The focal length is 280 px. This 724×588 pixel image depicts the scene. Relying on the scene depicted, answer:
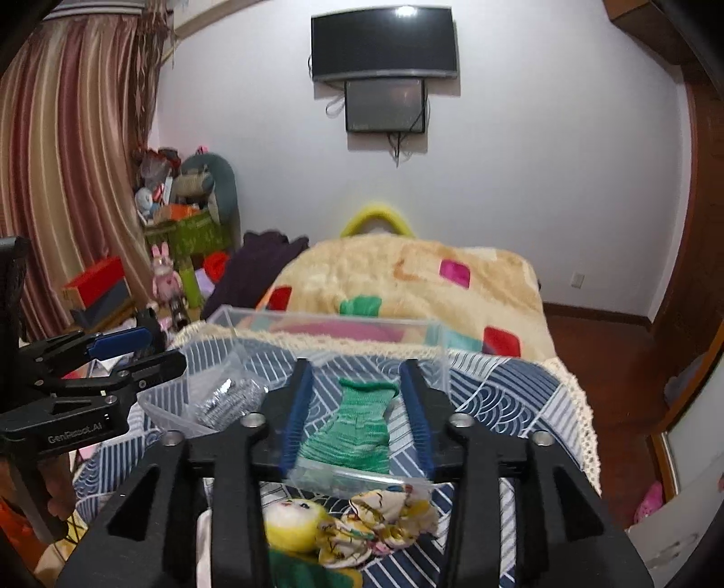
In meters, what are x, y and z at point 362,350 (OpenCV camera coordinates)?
(0.009, 0.056, 0.308)

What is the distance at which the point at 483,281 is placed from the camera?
2.242ft

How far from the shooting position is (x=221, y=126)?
4.585ft

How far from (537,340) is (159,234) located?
1.820 meters

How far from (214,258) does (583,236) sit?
196.2 cm

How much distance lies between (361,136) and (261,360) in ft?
4.414

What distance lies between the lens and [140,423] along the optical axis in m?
0.245

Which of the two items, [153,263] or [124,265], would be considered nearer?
[153,263]

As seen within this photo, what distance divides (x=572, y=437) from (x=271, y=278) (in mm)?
761

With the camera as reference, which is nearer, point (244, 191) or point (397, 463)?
point (397, 463)

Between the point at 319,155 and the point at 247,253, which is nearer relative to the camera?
the point at 247,253

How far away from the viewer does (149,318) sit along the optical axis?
678 millimetres

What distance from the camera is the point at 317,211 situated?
5.182 feet

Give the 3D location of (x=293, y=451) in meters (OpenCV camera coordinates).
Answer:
(-0.018, 0.046, 0.075)

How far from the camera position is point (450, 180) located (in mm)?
1300

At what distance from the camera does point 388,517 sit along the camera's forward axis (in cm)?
11.7

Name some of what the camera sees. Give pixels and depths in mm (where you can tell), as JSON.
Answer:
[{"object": "bin", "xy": [435, 330]}, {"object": "yellow-haired rag doll", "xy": [344, 529], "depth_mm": 117}]

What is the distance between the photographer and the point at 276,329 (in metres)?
0.314
